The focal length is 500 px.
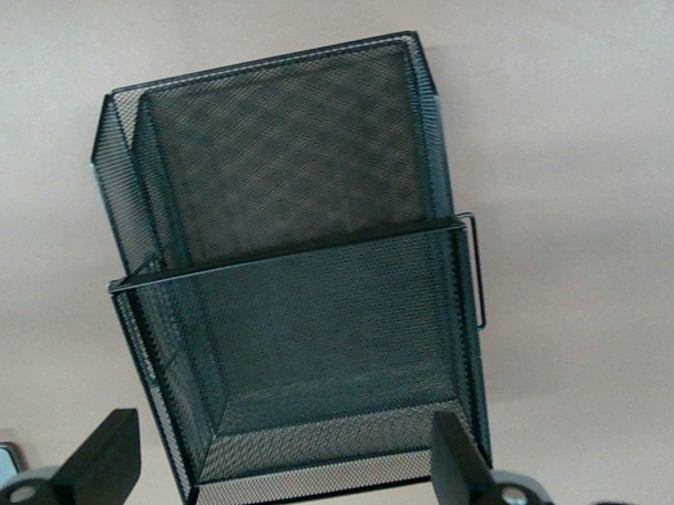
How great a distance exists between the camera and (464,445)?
12.9 centimetres

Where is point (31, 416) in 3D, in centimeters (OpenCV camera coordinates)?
(-33.8, 18.2, 54.0)

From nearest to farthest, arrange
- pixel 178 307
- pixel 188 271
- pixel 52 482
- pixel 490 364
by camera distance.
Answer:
pixel 52 482 → pixel 188 271 → pixel 178 307 → pixel 490 364

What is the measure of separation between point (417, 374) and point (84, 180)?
0.378 m

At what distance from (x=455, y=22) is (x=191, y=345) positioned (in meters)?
0.373

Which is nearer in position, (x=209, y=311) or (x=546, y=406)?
(x=209, y=311)

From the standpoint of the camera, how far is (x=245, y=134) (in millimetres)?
456

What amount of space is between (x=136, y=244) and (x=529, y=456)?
1.552 ft

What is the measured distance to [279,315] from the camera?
500 mm

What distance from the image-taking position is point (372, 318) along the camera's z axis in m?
0.500

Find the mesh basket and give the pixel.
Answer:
[283, 152]

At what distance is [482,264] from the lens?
497 millimetres

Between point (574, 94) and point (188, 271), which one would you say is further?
point (574, 94)

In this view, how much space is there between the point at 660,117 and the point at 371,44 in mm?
276

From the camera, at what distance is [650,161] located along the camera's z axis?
471 mm

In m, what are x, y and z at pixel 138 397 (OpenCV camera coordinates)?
(-0.216, 0.157, 0.534)

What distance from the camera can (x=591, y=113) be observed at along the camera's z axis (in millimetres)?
458

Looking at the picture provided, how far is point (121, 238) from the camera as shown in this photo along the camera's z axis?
358 millimetres
